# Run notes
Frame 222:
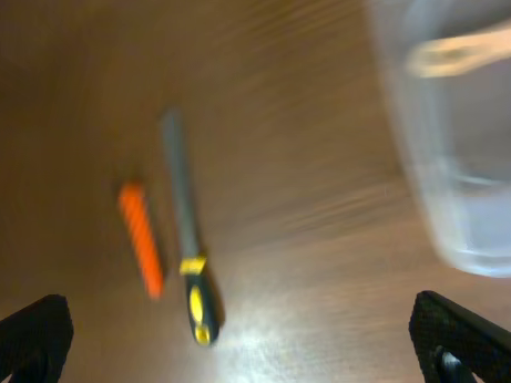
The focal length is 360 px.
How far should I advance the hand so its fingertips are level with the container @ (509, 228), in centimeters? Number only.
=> 16.6
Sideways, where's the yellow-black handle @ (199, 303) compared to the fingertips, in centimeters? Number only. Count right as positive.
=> -4.8
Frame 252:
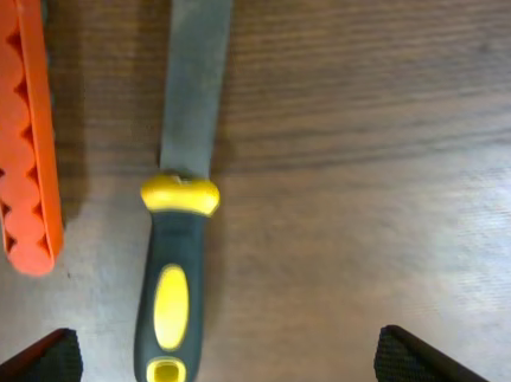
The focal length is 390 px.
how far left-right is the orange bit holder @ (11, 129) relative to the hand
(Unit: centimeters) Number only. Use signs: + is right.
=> -6.2
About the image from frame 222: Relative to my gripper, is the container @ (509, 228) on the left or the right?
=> right
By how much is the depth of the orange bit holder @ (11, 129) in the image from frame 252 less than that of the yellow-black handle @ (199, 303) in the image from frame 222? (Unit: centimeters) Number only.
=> 28.0
